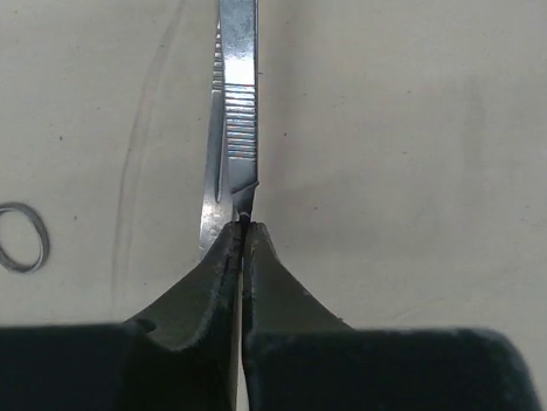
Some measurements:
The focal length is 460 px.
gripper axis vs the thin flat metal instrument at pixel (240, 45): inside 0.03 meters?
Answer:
nope
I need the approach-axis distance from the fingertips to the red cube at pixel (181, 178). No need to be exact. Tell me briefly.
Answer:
I can't find the red cube in this picture.
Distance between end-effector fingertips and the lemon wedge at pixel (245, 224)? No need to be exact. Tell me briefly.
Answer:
I can't find the lemon wedge in this picture.
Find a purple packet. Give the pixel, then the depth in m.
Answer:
This photo doesn't show any purple packet.
